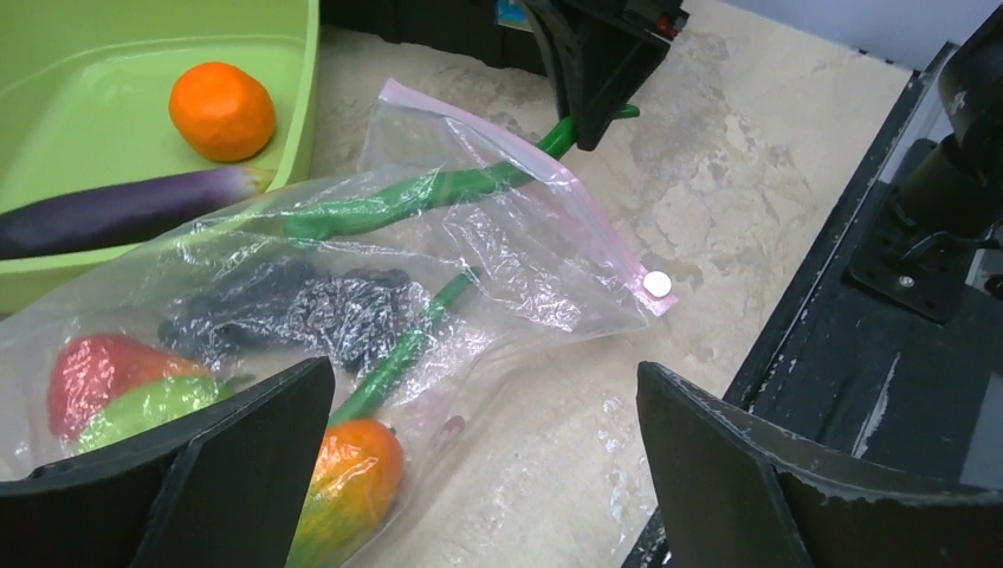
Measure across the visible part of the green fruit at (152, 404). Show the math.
True size ≈ 6.5 cm
Edge pixels: (82, 432), (216, 380)
Apparent size = √((216 − 82)² + (432 − 380)²) = 144 px
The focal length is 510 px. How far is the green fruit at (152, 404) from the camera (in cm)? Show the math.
Distance from the camera = focal length × true size / apparent size = 510 × 6.5 / 144 = 23.0 cm
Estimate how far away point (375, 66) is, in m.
0.52
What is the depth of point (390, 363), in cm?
27.4
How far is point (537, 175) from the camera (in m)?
0.29
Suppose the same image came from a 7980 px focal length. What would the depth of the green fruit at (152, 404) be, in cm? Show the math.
Distance from the camera = focal length × true size / apparent size = 7980 × 6.5 / 144 = 360.2 cm
